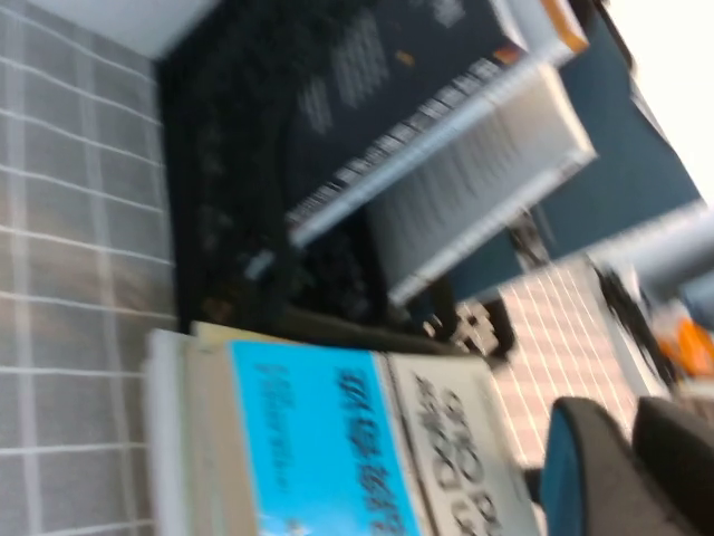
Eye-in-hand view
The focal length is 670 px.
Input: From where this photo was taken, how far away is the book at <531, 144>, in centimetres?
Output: Depth: 37.5 cm.
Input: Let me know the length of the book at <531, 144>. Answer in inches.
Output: I'd guess 5.7 in.
